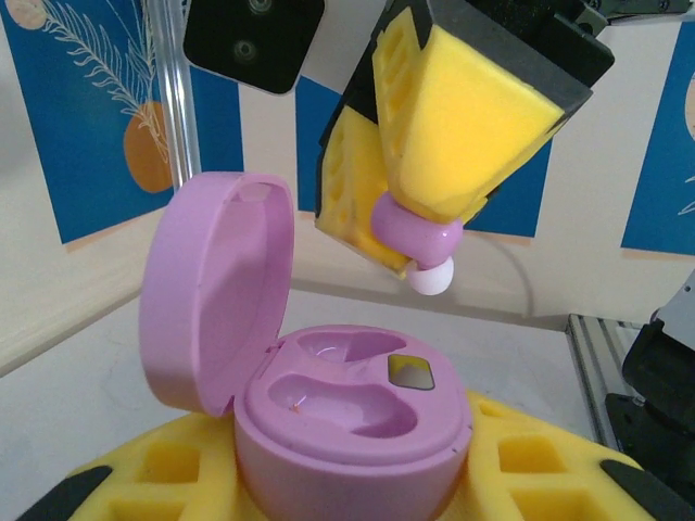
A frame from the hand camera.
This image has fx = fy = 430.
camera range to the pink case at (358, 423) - 72mm.
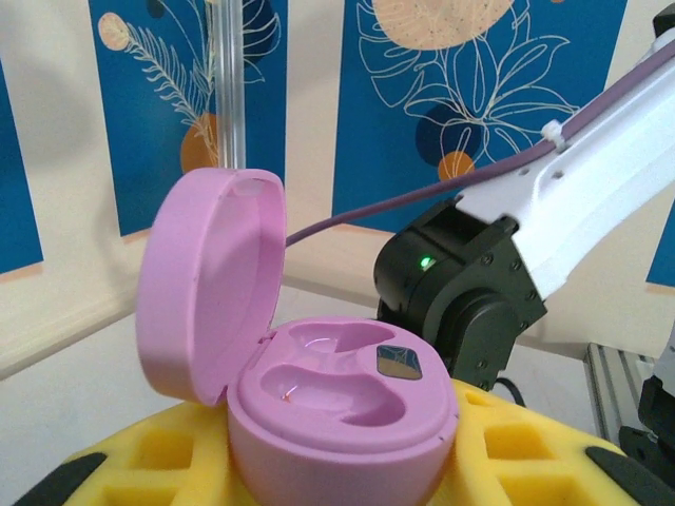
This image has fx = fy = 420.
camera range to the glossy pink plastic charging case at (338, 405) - 75mm.
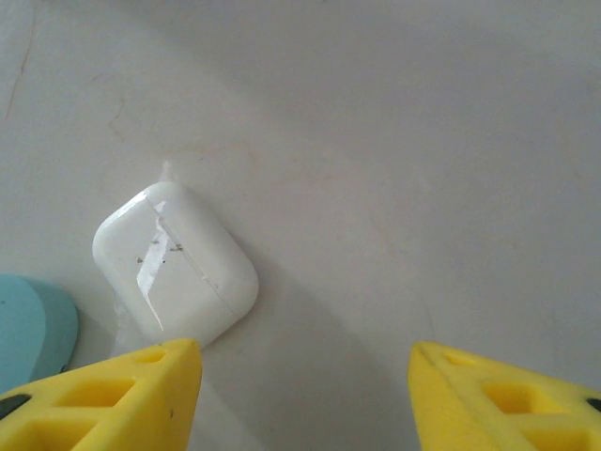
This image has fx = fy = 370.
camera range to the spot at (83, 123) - 161mm.
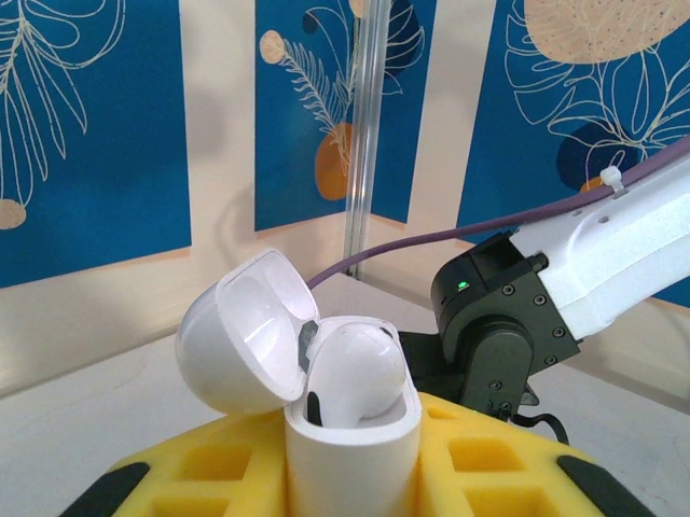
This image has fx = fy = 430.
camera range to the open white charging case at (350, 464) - 60mm.
